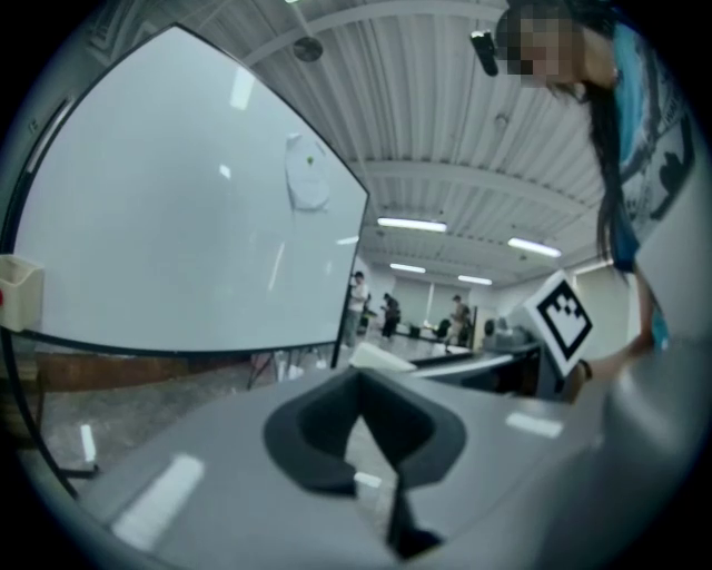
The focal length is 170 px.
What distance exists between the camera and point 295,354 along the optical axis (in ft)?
8.372

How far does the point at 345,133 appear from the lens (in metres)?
1.620

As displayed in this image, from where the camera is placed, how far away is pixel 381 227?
12.630 ft

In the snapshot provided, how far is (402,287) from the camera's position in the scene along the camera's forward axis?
5.035 metres

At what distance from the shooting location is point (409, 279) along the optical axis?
509.0cm

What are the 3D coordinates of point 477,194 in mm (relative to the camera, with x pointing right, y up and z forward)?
(1818, 1369, 2046)

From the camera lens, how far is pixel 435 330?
5.365m

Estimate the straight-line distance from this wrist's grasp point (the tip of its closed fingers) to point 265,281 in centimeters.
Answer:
50.9

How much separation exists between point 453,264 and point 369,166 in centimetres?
387.9

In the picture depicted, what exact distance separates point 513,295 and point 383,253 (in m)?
4.247

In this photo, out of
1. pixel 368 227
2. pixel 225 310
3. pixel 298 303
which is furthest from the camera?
pixel 368 227

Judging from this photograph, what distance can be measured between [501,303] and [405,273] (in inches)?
130.57

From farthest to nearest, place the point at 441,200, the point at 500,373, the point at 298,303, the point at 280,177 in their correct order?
the point at 441,200
the point at 298,303
the point at 280,177
the point at 500,373

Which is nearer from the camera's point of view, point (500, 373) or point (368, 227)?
point (500, 373)

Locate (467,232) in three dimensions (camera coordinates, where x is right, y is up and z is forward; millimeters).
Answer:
(2394, 1140, 3192)

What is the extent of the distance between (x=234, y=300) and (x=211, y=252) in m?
0.150

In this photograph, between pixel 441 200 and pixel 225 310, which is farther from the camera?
pixel 441 200

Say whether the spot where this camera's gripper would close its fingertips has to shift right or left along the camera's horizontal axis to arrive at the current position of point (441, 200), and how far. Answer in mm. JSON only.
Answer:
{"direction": "right", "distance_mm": 1400}

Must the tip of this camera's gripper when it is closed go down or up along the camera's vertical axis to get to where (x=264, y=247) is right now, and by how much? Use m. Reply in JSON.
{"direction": "up", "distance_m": 0.171}

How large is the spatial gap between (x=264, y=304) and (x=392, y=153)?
7.569 feet

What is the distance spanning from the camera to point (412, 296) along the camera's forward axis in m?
5.083

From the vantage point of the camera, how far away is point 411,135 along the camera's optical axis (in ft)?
4.841

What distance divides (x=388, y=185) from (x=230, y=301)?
275.8 cm

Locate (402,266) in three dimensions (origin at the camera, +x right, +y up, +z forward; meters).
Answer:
(1.357, 0.544, 5.023)

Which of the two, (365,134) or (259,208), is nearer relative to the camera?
(259,208)

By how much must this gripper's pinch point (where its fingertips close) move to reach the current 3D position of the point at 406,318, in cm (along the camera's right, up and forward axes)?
(156.5, -106.5, 512.3)

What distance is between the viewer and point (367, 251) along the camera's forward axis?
502.2 centimetres
